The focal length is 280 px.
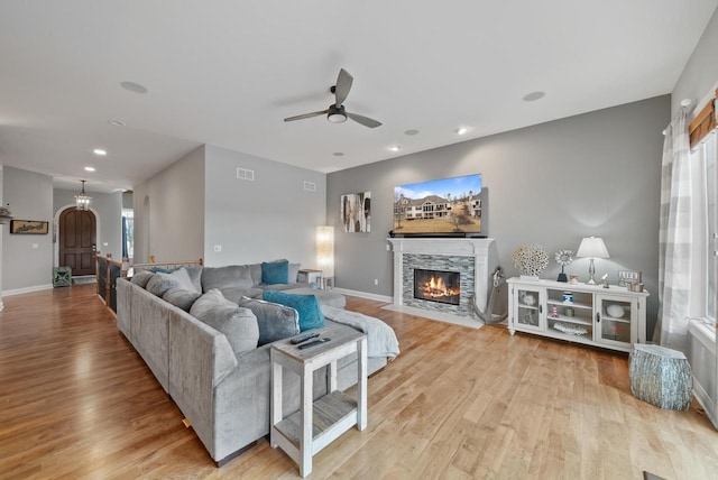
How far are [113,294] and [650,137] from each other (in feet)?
26.4

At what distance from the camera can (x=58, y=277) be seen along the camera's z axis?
7.46 meters

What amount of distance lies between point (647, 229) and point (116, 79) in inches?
244

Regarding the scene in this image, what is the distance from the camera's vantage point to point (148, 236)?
7.70m

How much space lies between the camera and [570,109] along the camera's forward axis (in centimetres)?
364

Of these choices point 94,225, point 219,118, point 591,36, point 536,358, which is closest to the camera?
point 591,36

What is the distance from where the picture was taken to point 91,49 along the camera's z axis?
8.05 ft

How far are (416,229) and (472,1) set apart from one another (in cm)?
374

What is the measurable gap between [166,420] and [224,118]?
3546 millimetres

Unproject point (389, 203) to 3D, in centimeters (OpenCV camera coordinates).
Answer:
(65, -77, 594)

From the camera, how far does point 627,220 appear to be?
11.4ft

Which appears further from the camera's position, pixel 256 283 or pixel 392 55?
pixel 256 283

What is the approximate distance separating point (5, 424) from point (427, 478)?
2.93 metres

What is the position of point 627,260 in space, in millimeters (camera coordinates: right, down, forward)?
(3344, 258, 3488)

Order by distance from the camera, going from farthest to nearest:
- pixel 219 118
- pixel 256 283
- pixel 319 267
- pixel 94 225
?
pixel 94 225, pixel 319 267, pixel 256 283, pixel 219 118

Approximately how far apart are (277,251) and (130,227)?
33.1ft

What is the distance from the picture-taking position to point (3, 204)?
6.35 m

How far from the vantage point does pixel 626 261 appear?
3494mm

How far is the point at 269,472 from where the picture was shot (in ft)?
5.30

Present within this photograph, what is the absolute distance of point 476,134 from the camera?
450 centimetres

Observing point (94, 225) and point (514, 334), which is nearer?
point (514, 334)

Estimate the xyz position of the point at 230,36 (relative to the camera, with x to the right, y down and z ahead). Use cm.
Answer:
(-106, -169, 232)

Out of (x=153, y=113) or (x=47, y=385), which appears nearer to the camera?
(x=47, y=385)
